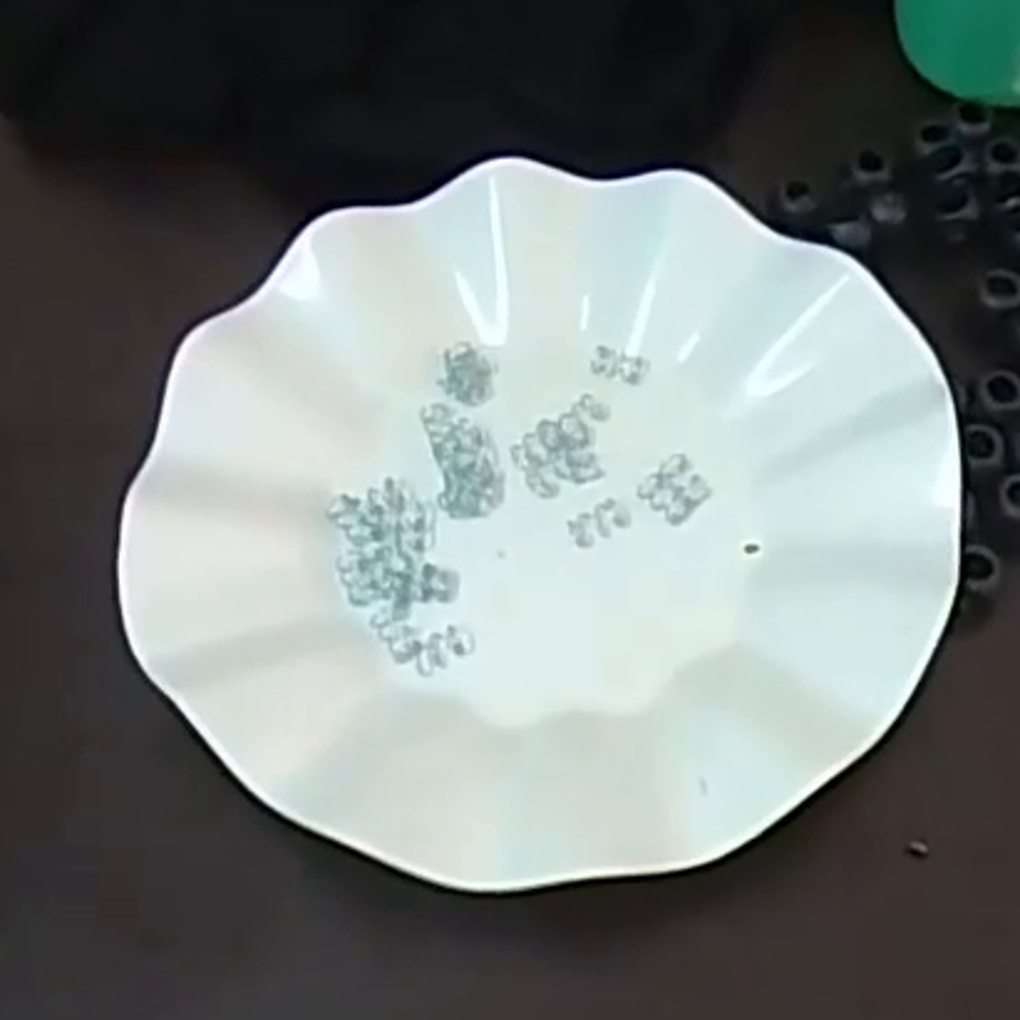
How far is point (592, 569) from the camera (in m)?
0.325
